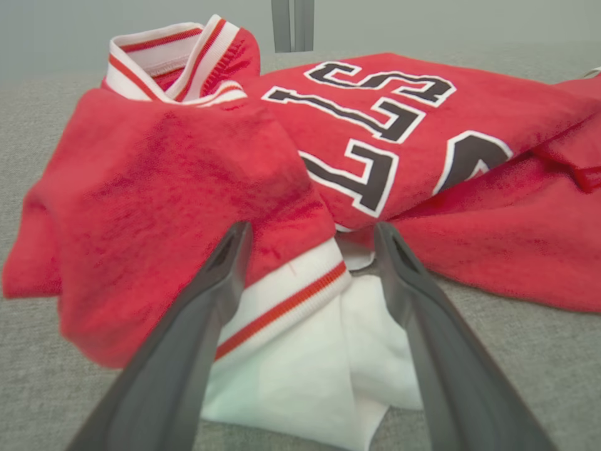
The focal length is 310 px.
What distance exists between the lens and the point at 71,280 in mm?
78

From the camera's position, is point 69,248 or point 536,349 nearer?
point 69,248

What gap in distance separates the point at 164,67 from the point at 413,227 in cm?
15.2

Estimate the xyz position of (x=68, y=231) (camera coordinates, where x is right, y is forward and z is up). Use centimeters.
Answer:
(-6.0, 7.8, -0.2)

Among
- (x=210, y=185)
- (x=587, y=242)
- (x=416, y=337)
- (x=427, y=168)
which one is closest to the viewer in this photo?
(x=416, y=337)

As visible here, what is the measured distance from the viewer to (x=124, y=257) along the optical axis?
0.085m

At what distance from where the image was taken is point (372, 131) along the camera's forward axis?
12.3 cm

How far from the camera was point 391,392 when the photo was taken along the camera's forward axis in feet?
0.331

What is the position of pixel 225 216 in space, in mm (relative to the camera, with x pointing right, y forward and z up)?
(-24, 98, 3)

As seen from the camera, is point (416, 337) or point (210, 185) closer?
point (416, 337)

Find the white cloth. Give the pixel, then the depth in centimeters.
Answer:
[304, 369], 9.4 centimeters

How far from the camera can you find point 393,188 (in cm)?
11.4

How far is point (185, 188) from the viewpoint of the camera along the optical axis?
9.4 cm

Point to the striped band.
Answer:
(285, 297)

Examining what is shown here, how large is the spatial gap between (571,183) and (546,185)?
0.016m

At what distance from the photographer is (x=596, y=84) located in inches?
6.78

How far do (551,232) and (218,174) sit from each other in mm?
150

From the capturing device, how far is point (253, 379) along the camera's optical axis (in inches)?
3.67

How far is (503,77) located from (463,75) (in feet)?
0.074
